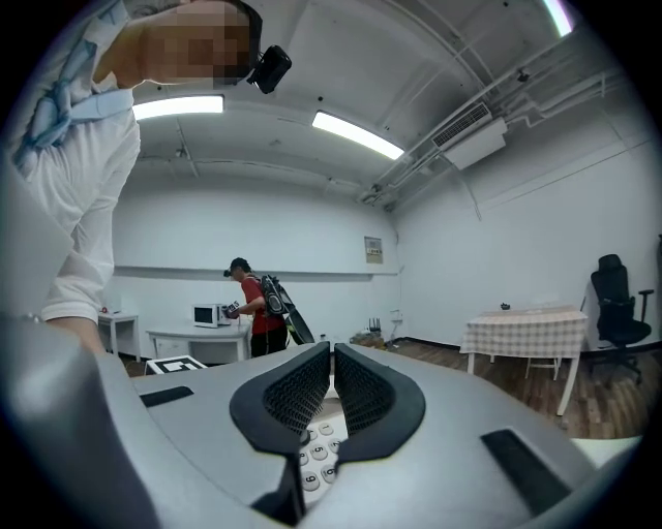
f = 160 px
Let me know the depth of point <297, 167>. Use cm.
206.8 cm.
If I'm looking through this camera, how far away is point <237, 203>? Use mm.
2027 mm.
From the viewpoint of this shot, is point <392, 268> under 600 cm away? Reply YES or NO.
YES.
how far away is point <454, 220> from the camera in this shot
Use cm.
200.0 cm.
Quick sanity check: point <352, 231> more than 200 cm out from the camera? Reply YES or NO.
YES.
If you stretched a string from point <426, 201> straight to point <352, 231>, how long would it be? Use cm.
147.2 cm.
